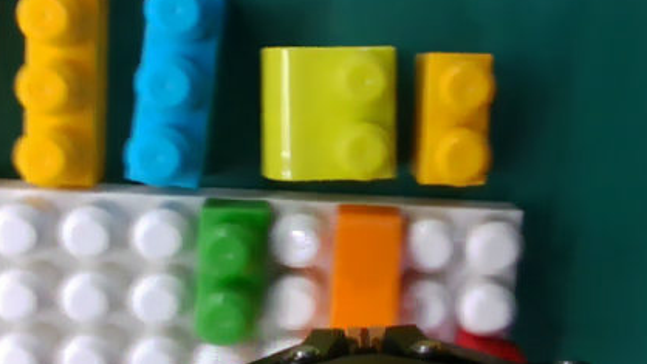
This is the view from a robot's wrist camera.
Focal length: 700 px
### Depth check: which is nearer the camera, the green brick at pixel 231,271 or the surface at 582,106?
the green brick at pixel 231,271

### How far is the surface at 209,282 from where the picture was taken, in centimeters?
33.4 cm

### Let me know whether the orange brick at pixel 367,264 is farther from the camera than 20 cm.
yes

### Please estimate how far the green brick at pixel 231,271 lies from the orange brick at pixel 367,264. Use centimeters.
6.3 cm

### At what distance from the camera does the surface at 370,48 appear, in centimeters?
32.1 cm

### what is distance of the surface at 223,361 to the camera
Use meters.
0.354 m

